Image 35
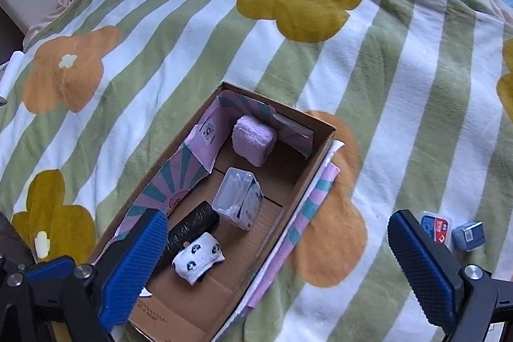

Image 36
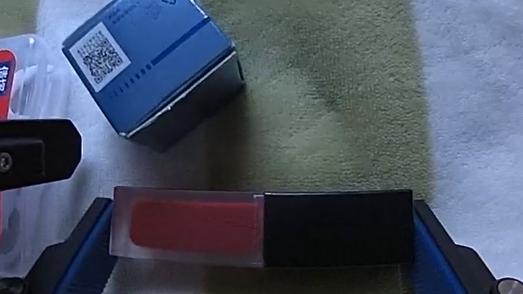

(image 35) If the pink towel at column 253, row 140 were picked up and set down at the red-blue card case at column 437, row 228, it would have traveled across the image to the right.
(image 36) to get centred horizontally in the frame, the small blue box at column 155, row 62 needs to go right.
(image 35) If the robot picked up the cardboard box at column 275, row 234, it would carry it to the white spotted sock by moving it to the left in the frame.
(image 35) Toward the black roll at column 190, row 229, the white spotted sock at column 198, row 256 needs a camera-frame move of 17mm left, 25mm up and 29mm forward.
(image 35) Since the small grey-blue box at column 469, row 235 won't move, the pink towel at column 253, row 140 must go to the right in the image to meet it.
